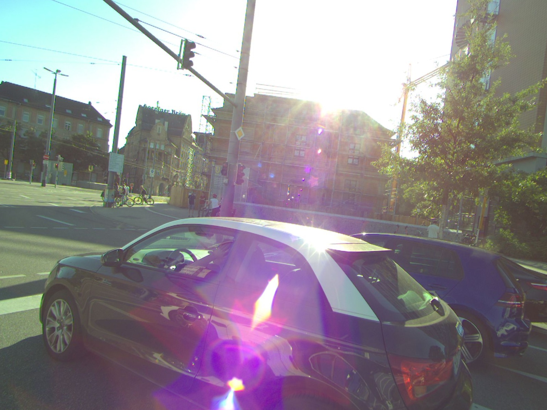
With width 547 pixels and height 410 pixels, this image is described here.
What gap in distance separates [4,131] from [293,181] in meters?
57.9

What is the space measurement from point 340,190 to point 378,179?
4762 mm

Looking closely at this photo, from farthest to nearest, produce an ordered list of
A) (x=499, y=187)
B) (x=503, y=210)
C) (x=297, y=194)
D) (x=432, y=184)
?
(x=297, y=194)
(x=503, y=210)
(x=432, y=184)
(x=499, y=187)

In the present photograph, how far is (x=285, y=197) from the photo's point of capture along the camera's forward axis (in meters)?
36.5

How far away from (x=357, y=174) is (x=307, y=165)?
5518mm

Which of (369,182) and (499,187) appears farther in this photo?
(369,182)

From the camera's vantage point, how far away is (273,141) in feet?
126

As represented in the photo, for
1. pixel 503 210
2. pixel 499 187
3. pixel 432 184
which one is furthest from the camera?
pixel 503 210

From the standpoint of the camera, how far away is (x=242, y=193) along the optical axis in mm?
29364

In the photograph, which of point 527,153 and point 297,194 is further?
point 297,194

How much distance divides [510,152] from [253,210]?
14853mm

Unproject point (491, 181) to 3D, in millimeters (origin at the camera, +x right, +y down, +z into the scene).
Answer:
(5648, -580, 8425)

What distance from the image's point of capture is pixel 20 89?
79.3 metres

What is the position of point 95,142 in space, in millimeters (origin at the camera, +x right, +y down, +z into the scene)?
(-39518, -13454, 78279)

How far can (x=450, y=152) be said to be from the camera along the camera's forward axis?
30.0ft

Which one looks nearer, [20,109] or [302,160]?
[302,160]

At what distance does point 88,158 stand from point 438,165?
8447 cm

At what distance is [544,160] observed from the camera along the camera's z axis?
2502 cm

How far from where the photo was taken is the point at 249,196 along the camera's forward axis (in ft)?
101

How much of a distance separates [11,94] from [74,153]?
18.8 m

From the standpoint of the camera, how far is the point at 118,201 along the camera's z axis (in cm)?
2580

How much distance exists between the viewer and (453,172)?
9.37 m

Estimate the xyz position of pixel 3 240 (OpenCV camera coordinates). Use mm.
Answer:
(-6497, 820, 8510)
